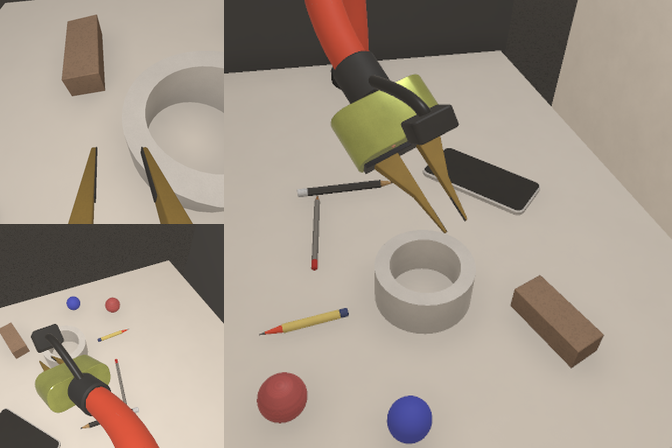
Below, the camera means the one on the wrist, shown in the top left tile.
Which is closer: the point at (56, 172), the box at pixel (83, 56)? point at (56, 172)
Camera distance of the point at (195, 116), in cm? 17.1
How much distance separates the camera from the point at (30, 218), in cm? 15.2
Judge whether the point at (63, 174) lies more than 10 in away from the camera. No
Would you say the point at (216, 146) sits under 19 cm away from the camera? Yes
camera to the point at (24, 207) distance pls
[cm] 15.7
